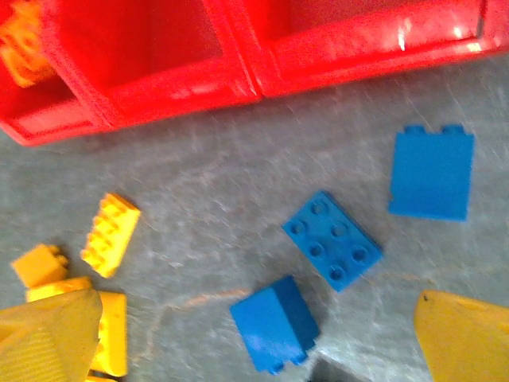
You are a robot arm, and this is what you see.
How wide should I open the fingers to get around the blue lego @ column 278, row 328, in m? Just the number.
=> 0.042
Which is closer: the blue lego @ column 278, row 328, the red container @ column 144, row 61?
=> blue lego
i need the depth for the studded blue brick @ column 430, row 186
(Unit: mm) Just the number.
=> 138
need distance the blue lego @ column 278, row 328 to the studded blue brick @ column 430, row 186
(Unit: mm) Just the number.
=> 104
